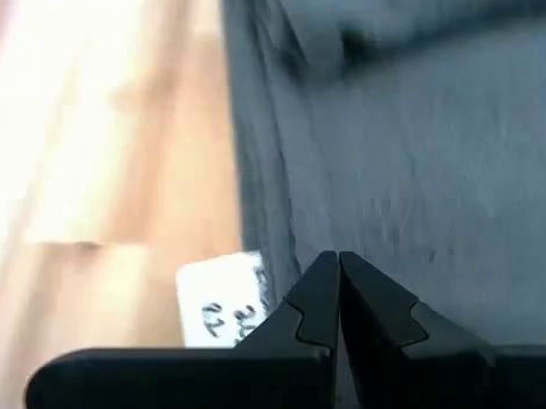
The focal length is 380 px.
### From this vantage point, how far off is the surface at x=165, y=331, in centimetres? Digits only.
12.7

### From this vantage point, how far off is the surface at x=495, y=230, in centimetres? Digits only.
12.7

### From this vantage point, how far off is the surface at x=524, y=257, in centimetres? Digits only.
12.3

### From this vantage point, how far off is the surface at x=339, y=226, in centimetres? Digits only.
13.1

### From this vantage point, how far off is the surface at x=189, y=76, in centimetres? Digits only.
17.8

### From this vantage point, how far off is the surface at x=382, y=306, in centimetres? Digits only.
6.9

